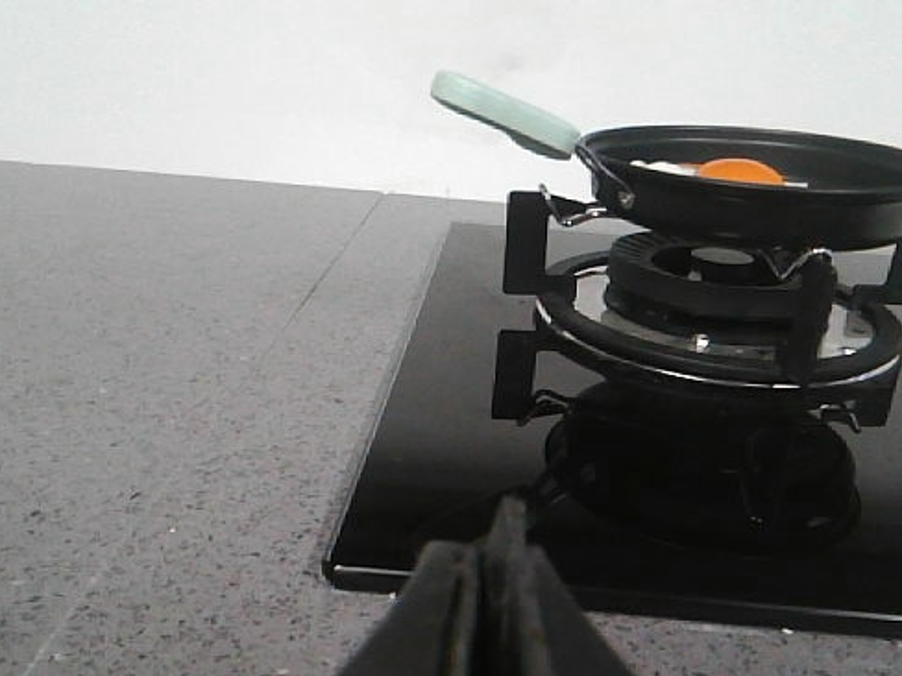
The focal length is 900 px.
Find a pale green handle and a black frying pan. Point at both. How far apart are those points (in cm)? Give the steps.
Pale green handle: at (538, 130), depth ≈ 35.9 cm
Black frying pan: at (867, 170), depth ≈ 46.1 cm
Offset in the image plane ≈ 17.1 cm
Depth offset = 46.1 - 35.9 = 10.2 cm
Straight-line distance = √(offset in the image plane² + depth offset²) = √(17.1² + 10.2²) = 19.9 cm
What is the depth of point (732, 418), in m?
0.357
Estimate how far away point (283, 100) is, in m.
0.686
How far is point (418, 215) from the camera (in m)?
0.655
